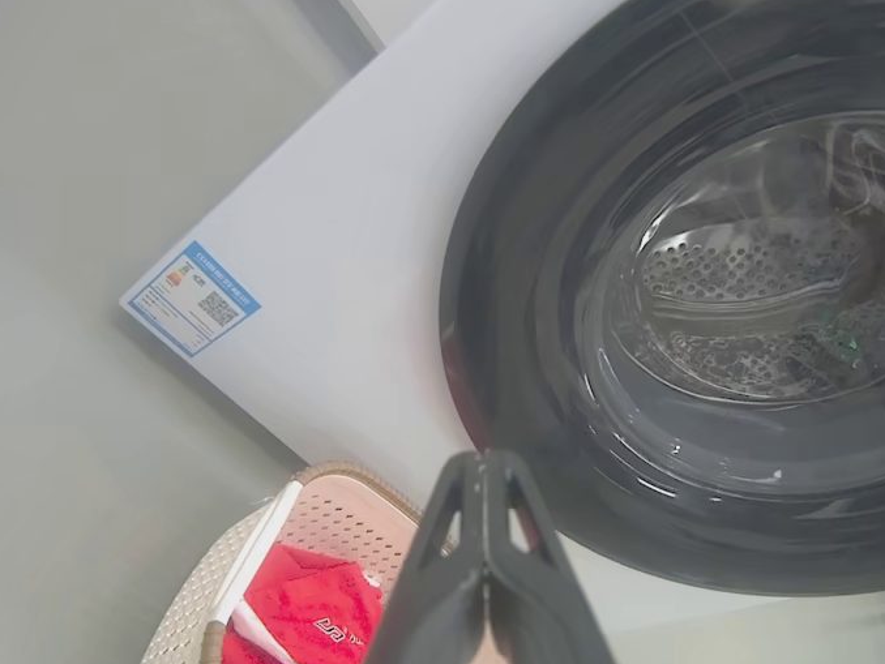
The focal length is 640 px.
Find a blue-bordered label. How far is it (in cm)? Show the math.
Location: (196, 300)
Edges: (162, 272), (222, 333)
Size in the image = sqrt((222 - 162)^2 + (333 - 272)^2) = 86 px
Actual size ≈ 6.7 cm
Depth = focal length * actual size / size in the image = 640 * 6.7 / 86 = 49.9 cm
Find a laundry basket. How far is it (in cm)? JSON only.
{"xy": [341, 515], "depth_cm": 57.9}
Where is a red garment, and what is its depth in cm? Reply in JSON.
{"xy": [312, 598], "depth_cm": 55.6}
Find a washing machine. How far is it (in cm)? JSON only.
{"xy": [782, 222], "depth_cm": 42.0}
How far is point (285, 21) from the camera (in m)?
0.97
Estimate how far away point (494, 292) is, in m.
0.43
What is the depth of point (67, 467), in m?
0.50
